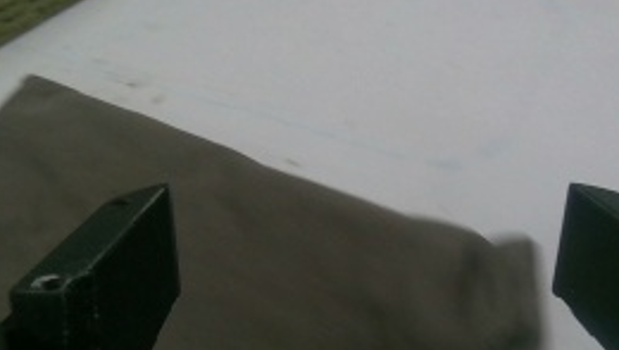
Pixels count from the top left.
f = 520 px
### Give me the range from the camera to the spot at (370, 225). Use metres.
~0.223 m

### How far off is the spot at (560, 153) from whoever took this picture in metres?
~0.236 m

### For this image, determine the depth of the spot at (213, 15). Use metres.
~0.396 m

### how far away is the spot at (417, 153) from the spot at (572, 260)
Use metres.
~0.159 m

